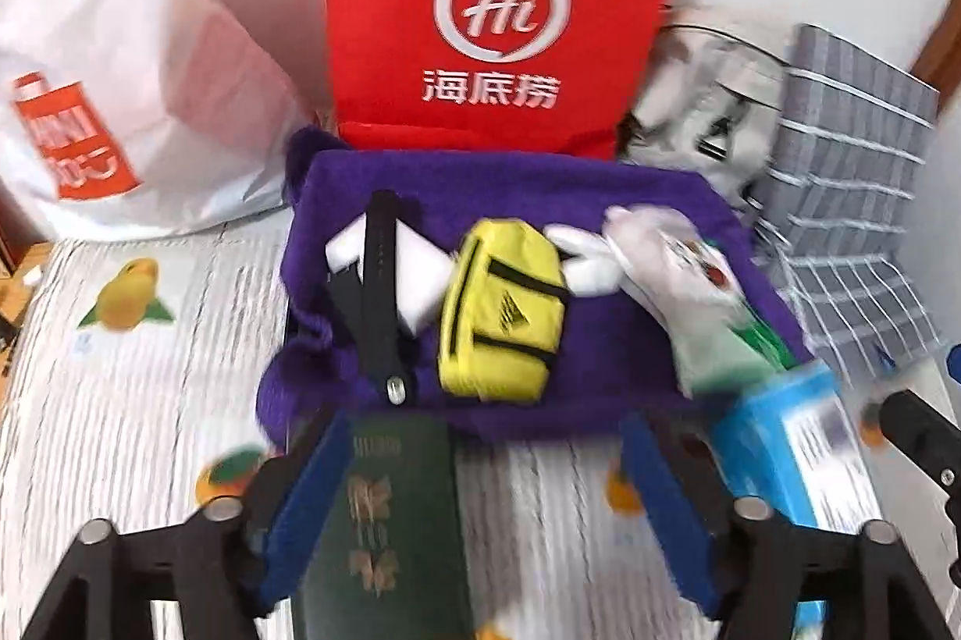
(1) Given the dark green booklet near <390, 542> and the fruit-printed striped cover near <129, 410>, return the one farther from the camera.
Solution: fruit-printed striped cover
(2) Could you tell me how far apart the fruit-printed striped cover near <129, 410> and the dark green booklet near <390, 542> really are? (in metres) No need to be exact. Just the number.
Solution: 0.20
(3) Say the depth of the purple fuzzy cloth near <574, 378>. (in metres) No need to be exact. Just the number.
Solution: 0.30
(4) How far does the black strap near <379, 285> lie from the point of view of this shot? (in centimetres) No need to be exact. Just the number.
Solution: 29
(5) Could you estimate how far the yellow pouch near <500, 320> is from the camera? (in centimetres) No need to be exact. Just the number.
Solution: 29
